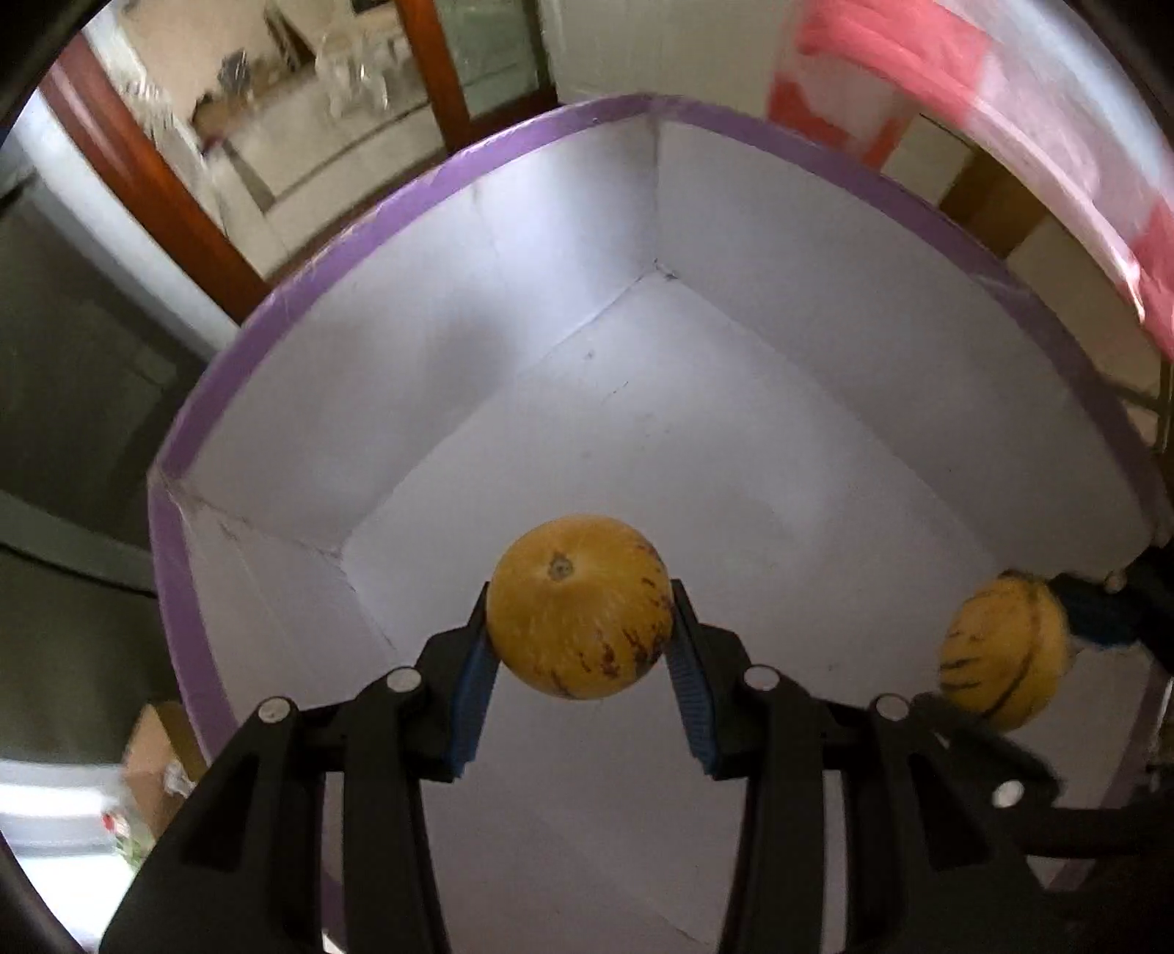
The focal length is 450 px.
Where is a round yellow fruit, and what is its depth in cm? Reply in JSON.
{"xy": [580, 594], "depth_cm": 7.9}
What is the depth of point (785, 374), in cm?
20.6
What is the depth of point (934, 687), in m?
0.147
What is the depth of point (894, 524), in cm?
17.6
